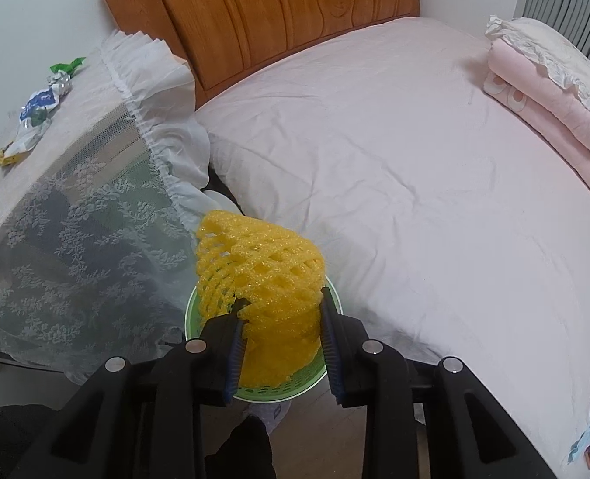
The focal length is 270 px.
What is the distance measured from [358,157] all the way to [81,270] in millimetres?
604

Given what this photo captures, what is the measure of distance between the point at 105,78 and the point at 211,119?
1.255ft

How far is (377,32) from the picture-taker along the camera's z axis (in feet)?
2.827

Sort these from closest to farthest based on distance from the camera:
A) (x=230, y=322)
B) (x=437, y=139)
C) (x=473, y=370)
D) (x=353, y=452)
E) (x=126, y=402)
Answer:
1. (x=126, y=402)
2. (x=230, y=322)
3. (x=473, y=370)
4. (x=437, y=139)
5. (x=353, y=452)

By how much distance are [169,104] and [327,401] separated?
93.4 cm

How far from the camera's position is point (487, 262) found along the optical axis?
17.49 inches

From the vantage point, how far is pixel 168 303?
0.568m

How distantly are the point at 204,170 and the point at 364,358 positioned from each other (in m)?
0.367

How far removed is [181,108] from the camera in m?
0.309

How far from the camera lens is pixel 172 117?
0.305m

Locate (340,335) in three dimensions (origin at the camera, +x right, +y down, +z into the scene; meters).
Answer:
(0.015, 0.032, 0.085)

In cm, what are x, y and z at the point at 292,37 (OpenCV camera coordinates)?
(0.0, -69.4, 73.9)

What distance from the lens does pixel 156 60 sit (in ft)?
0.836

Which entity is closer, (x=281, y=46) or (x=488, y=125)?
(x=488, y=125)

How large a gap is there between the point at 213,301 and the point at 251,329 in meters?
0.022

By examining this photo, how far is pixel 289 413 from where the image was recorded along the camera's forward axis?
79.1cm

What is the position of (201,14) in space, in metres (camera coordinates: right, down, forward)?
(-0.246, -0.607, 0.504)

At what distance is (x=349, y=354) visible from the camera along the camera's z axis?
7.7cm

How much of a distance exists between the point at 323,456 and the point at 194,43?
1367mm

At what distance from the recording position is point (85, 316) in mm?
420

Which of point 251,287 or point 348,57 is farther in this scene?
point 348,57

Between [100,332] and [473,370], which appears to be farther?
[100,332]

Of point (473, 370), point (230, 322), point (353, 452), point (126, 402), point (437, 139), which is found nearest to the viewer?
point (126, 402)
